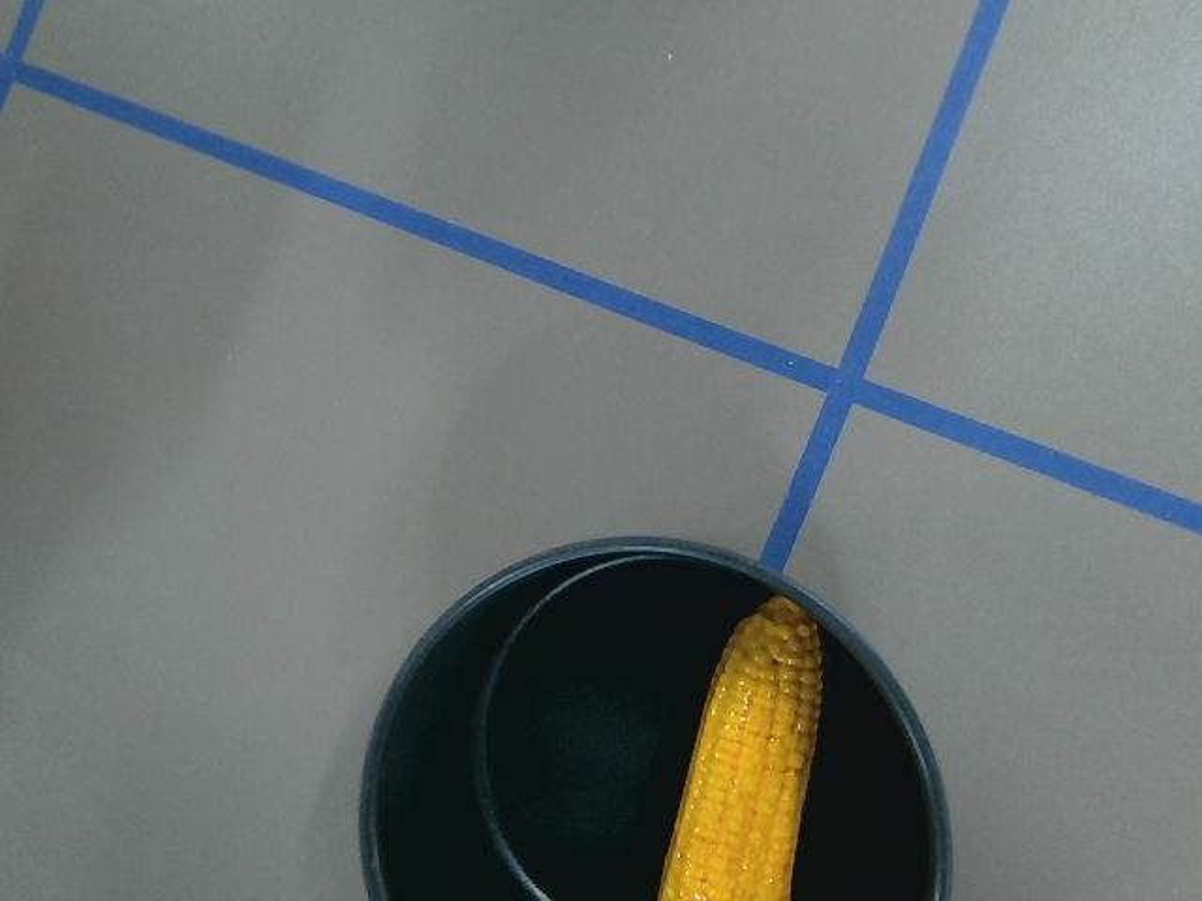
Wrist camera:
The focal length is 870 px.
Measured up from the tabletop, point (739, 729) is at 3.5 cm.
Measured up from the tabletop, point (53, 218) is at 0.0 cm.
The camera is 33.7 cm above the tabletop.
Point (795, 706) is 3.0 cm above the tabletop.
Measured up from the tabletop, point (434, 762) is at 3.8 cm.
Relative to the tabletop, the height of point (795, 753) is 3.2 cm.
